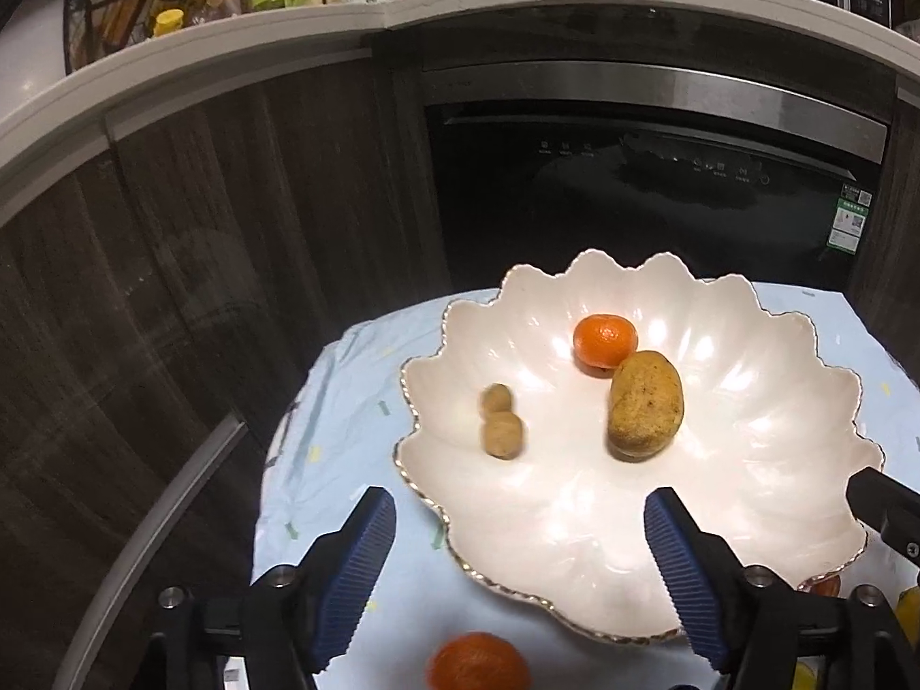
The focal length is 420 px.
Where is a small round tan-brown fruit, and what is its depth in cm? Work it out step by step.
Position in the image: (503, 430)
Endpoints: (502, 411), (502, 458)
Size in the image = 458 - 411 = 47 px
True size ≈ 2.8 cm
Depth = focal length × true size / size in the image = 420 × 2.8 / 47 = 25.0 cm
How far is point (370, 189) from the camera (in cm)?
49.7
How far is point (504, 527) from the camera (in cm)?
21.2
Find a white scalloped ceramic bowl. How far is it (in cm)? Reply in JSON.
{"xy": [764, 454], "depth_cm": 24.4}
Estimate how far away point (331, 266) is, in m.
0.476
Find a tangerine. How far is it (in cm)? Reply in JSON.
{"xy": [477, 676], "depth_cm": 14.6}
